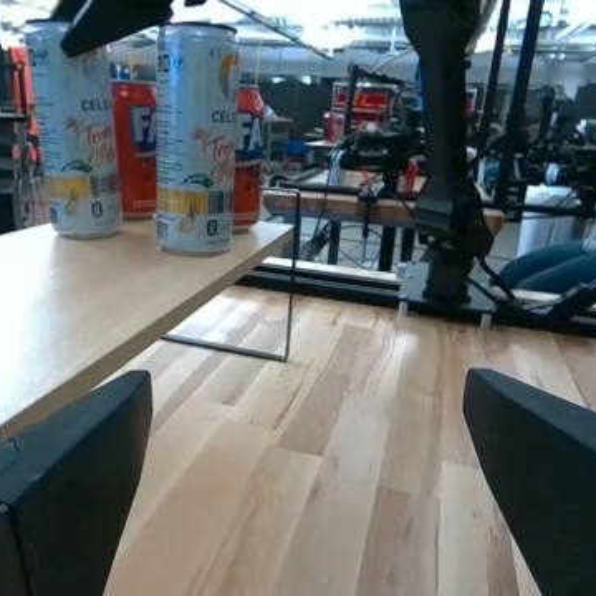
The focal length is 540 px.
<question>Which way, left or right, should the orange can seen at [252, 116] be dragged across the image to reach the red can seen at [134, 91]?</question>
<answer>left</answer>
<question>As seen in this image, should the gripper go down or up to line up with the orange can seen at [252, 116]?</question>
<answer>up</answer>
